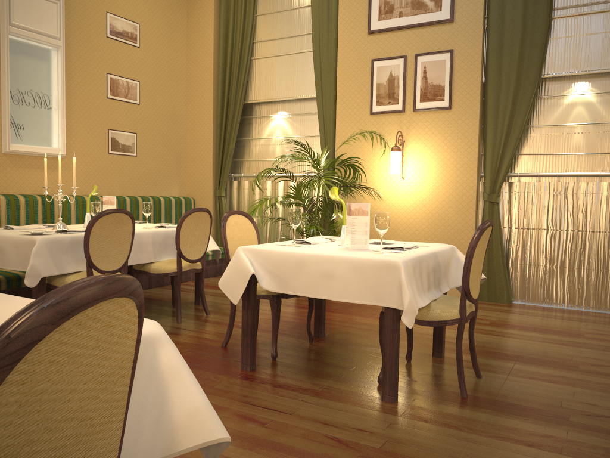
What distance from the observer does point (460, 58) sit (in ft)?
18.1

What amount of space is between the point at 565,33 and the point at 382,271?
3880 mm

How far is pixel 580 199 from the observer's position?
5.19 metres

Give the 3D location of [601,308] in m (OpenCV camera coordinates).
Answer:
(2.88, 0.77, 5.13)

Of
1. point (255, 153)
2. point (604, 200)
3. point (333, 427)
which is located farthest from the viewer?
point (255, 153)

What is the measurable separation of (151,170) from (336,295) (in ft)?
15.6

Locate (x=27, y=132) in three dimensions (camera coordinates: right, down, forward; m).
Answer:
(-2.88, -1.00, 5.48)

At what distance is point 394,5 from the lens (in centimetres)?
584

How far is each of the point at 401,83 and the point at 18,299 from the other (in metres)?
5.06

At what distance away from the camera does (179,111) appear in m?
7.29

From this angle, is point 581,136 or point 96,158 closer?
point 581,136

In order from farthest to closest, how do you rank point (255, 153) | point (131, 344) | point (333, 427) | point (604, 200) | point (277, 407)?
point (255, 153), point (604, 200), point (277, 407), point (333, 427), point (131, 344)

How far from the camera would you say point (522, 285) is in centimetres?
548

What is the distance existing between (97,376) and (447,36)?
560 centimetres

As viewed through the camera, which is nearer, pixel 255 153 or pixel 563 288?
pixel 563 288

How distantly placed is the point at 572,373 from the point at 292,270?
1.88 meters

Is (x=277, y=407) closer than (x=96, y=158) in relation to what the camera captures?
Yes

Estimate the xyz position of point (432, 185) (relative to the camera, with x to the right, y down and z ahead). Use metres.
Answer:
(1.39, -0.47, 5.73)

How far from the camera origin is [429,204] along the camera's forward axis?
5750mm

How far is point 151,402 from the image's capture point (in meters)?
1.13

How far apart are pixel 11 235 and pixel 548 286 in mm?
4852

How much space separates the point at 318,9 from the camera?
20.8ft

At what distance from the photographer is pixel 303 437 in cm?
234
